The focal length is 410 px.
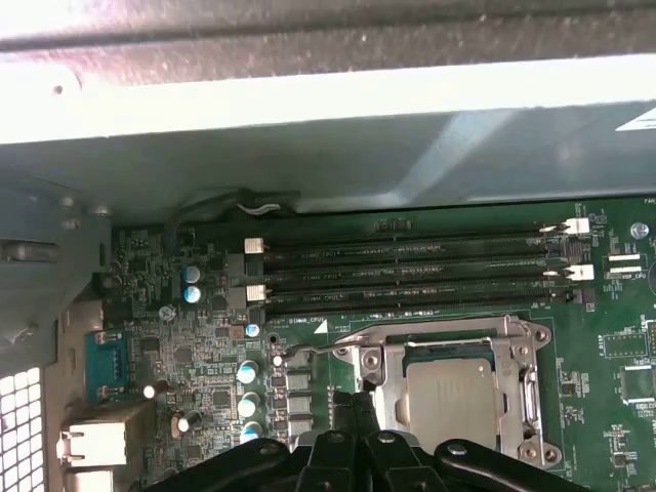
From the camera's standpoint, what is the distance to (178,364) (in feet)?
0.62

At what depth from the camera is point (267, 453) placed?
10.1 centimetres

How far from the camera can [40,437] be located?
5.98 inches

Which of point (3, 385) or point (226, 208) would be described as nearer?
point (3, 385)

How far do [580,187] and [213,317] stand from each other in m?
0.18

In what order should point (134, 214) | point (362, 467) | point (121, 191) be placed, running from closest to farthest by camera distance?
point (362, 467)
point (121, 191)
point (134, 214)

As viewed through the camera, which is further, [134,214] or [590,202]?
[590,202]

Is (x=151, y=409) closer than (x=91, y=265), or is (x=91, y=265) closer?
(x=91, y=265)

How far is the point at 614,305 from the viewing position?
19.1 cm

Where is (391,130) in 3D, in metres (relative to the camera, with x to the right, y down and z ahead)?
(0.016, -0.030, 0.102)

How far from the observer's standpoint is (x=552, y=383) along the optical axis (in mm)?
189

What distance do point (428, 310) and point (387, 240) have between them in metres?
0.04

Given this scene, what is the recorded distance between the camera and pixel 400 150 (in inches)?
4.66

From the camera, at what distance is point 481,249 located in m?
0.19

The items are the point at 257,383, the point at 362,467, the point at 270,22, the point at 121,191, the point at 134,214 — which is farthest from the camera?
the point at 257,383

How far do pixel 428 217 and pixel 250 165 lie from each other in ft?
0.33

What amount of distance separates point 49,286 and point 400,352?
5.38 inches

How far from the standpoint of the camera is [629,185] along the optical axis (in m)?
0.18

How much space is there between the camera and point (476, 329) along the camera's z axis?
0.19 meters

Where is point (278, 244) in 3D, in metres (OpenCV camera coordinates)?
(-0.024, -0.003, 0.193)

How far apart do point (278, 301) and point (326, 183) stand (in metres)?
0.06

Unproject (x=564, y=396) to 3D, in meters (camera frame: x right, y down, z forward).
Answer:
(0.111, 0.068, 0.189)

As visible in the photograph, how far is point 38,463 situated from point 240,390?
0.260 ft
